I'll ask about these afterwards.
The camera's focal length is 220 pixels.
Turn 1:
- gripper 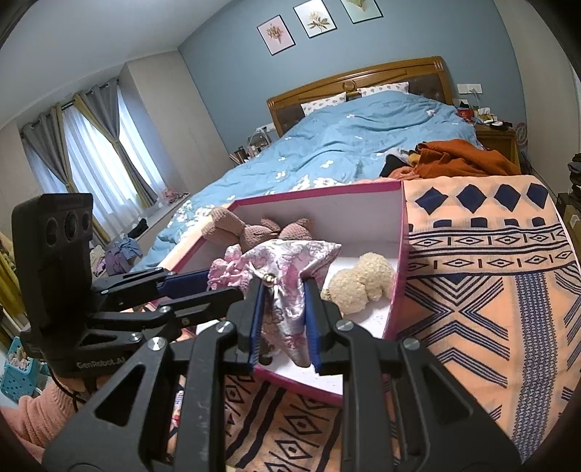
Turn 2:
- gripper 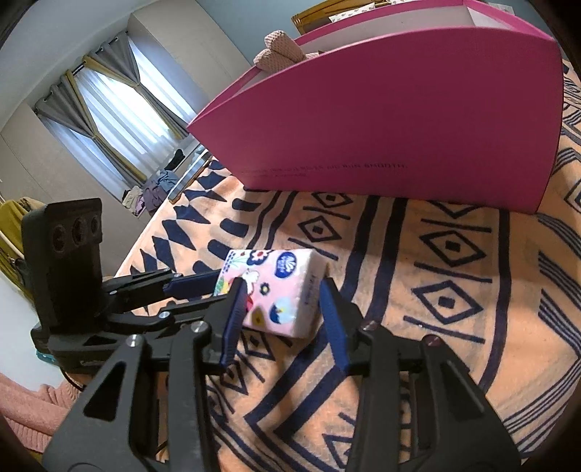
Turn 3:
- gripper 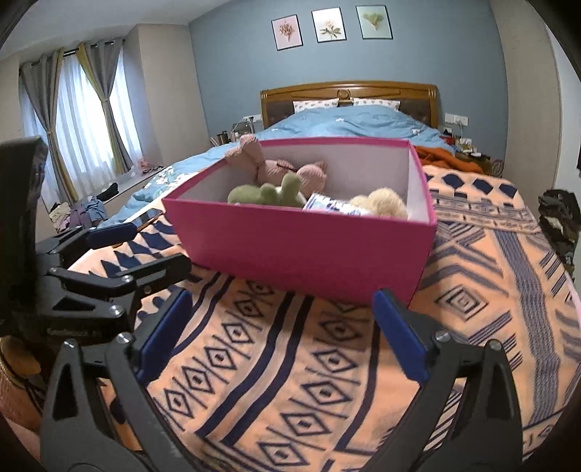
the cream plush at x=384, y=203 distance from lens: 0.28 m
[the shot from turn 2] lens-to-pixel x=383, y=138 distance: 0.10 m
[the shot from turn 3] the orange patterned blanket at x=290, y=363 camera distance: 0.17 m
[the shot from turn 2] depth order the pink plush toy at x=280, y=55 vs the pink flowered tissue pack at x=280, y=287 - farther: the pink plush toy
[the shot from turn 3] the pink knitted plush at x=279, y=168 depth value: 0.36 m
